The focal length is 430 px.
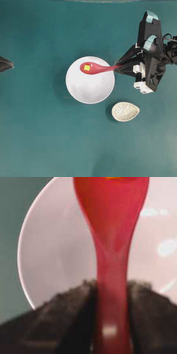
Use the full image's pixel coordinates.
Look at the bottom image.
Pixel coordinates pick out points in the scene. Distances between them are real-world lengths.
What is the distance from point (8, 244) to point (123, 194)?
259 mm

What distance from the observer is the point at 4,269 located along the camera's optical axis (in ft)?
1.277

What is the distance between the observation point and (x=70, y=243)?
0.357 meters

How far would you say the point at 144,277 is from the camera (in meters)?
0.341

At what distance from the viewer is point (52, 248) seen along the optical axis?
1.130 ft

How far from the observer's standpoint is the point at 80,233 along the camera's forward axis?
0.361m

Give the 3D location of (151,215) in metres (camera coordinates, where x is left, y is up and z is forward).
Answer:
(-0.053, 0.042, 0.357)

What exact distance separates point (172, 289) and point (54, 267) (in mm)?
95

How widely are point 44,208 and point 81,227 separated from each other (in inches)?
1.56

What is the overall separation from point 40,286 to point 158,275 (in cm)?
9.4

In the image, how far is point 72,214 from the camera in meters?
0.355

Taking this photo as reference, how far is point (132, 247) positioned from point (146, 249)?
0.038 ft

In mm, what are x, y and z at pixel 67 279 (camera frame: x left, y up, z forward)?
(17, -11, 344)

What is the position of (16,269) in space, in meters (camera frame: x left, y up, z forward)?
(0.065, -0.003, 0.387)

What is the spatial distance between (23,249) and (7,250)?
8.2 centimetres

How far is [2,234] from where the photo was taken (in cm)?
40.3

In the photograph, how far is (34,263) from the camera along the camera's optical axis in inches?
12.81

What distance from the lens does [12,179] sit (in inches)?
16.71
